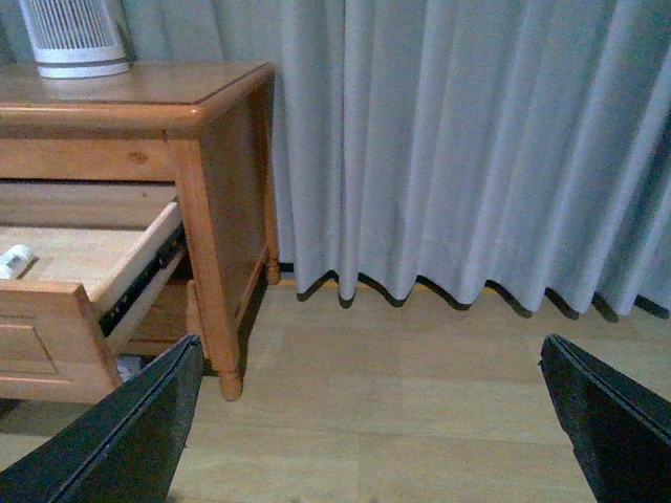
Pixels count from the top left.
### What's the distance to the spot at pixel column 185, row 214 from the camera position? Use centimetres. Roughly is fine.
51

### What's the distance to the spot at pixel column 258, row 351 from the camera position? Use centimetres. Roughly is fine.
84

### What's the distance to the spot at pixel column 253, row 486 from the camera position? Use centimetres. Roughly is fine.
61

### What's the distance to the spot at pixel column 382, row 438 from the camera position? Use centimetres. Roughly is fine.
68

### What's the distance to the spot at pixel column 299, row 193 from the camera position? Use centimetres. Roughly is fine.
84

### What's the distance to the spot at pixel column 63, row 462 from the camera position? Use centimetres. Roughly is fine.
6

